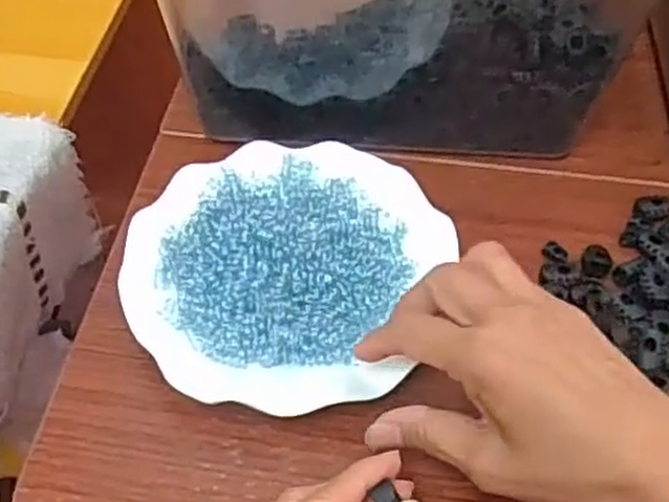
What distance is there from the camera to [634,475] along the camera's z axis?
0.28 metres

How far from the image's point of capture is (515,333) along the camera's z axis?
0.30m

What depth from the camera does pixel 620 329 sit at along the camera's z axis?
1.369 ft

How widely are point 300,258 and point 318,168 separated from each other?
82 mm

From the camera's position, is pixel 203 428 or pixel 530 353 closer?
pixel 530 353

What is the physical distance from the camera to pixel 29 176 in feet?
1.72

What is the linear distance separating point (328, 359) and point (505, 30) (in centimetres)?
21.4

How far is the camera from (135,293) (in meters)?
0.40

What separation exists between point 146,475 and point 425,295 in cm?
16.4

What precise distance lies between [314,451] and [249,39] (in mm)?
300

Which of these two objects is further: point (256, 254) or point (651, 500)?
point (256, 254)

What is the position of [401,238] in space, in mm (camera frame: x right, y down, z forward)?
(38, -7, 444)

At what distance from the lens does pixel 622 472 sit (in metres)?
0.28

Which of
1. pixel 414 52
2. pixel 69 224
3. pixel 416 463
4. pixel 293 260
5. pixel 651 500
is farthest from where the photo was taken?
pixel 69 224

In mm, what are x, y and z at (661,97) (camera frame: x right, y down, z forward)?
(231, -108, 554)

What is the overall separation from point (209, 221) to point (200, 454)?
0.429ft

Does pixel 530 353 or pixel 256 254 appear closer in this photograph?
pixel 530 353

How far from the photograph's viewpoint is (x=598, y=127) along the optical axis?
569 millimetres

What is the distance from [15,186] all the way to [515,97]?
1.103 ft

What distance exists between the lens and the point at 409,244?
1.449 feet

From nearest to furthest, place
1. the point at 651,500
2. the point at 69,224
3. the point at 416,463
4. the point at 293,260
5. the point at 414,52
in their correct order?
the point at 651,500
the point at 416,463
the point at 293,260
the point at 414,52
the point at 69,224

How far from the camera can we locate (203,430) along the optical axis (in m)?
0.39

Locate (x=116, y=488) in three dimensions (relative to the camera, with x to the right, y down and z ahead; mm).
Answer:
(-107, 117, 363)
